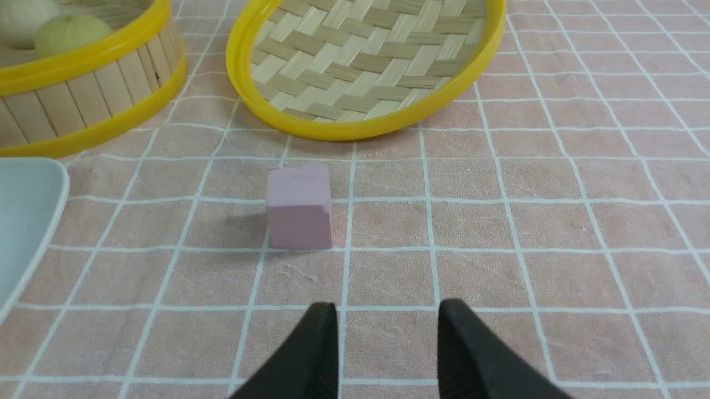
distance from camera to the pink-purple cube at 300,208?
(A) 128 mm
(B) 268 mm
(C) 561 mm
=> B
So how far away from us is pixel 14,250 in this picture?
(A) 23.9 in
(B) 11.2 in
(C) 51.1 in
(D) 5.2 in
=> B
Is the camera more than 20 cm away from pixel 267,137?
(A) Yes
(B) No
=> A
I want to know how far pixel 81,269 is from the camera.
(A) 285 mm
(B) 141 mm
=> A
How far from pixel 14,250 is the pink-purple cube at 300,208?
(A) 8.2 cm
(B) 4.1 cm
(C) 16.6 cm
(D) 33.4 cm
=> C
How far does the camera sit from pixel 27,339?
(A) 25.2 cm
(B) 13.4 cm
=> A
